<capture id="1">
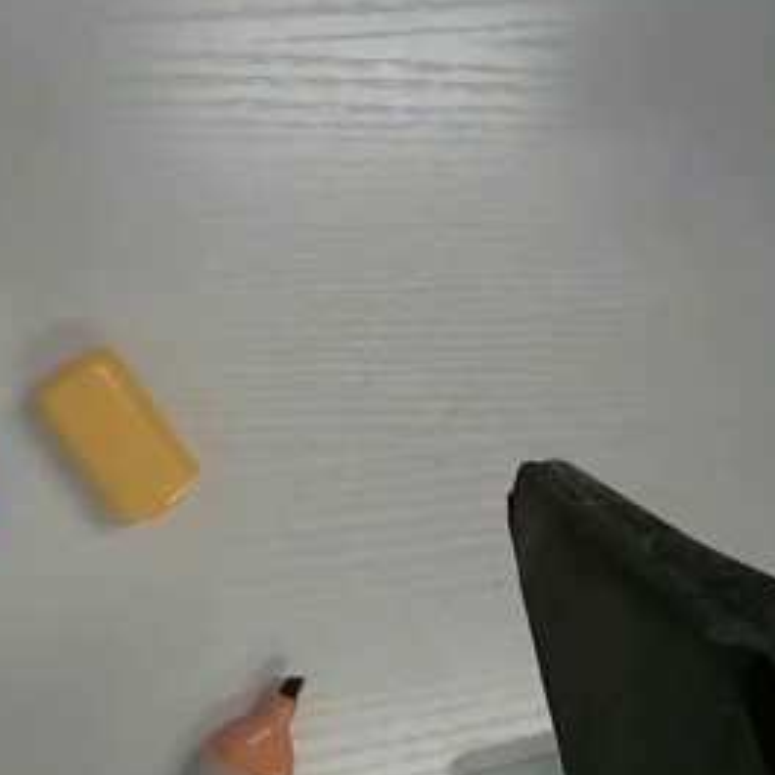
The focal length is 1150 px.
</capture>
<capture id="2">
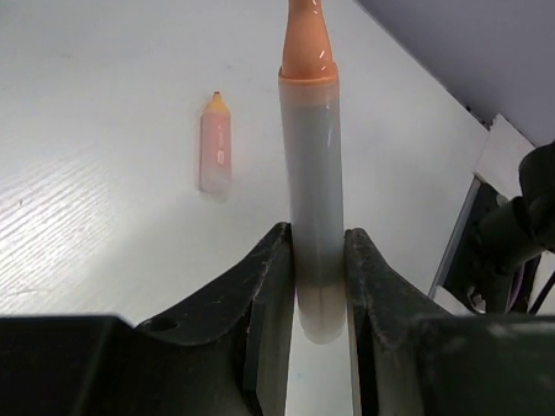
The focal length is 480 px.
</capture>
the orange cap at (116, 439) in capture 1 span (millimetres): 43
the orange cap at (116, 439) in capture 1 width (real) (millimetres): 24
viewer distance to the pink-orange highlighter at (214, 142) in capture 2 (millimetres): 380
